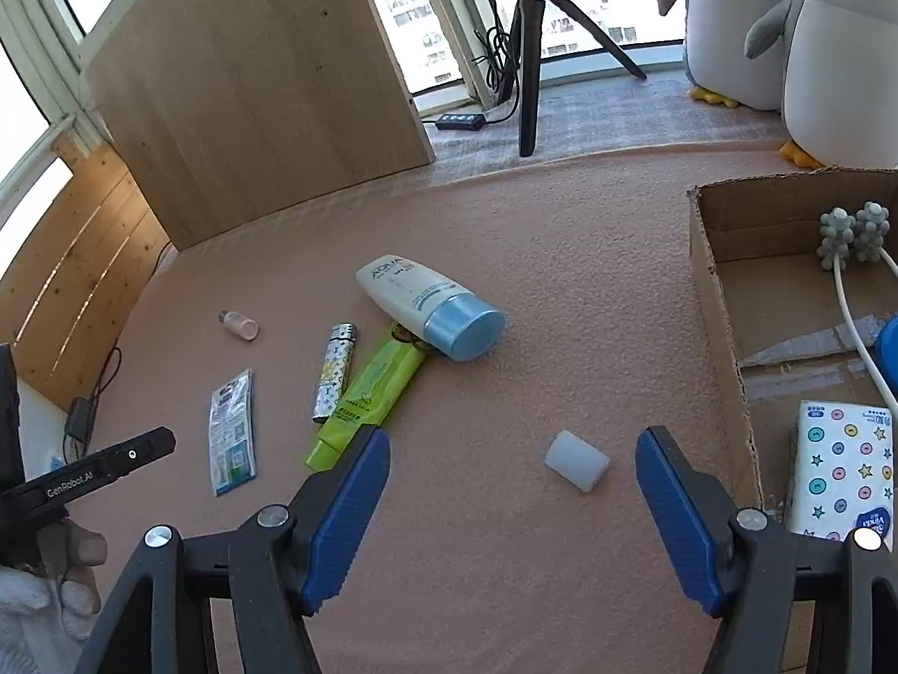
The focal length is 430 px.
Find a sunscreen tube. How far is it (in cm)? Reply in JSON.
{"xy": [440, 311], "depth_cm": 25.5}
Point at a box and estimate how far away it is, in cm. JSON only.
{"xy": [780, 346], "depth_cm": 20.8}
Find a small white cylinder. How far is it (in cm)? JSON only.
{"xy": [572, 456], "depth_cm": 20.9}
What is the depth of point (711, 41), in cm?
31.3
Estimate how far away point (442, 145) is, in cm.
45.8
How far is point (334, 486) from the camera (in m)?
0.077
